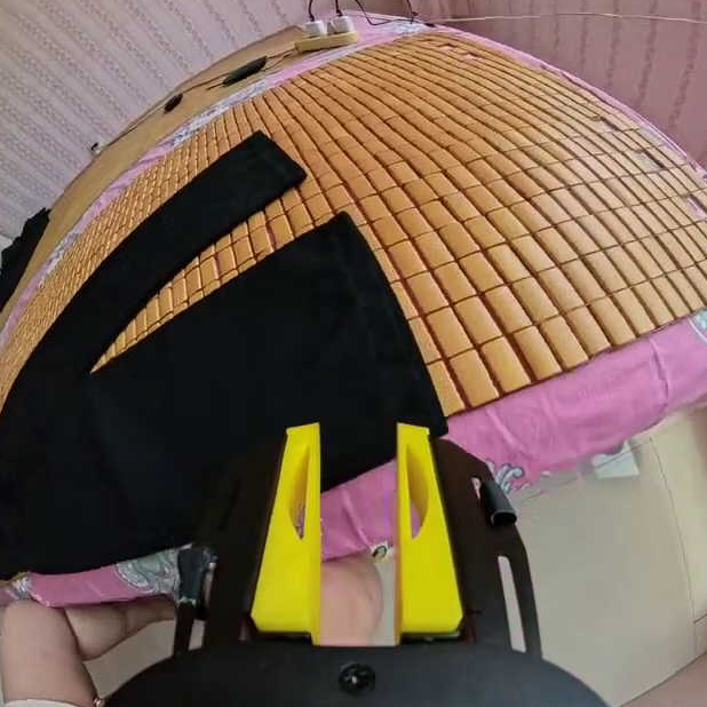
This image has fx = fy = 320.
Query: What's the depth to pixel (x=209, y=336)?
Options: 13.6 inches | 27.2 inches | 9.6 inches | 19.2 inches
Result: 9.6 inches
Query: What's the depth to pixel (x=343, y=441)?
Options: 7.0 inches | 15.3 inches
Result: 7.0 inches
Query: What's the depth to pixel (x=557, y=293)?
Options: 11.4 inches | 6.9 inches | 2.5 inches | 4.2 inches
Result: 6.9 inches
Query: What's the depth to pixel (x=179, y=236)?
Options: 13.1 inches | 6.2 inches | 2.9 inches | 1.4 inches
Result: 13.1 inches
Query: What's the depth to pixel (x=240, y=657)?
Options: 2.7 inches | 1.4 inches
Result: 1.4 inches
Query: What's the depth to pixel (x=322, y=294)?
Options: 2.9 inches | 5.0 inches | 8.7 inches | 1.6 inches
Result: 8.7 inches
